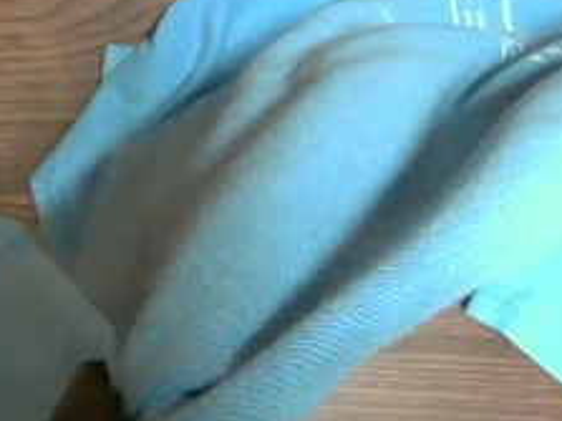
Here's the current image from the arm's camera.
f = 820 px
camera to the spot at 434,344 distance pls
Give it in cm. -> About 46.8 cm
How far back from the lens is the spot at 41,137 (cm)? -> About 43.6 cm
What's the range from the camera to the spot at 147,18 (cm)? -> About 44.1 cm
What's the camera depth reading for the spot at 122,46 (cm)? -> About 43.2 cm
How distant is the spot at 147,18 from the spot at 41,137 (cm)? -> About 8.8 cm
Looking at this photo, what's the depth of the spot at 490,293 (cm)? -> About 46.3 cm
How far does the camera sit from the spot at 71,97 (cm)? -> About 43.7 cm
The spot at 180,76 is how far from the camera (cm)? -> About 41.1 cm
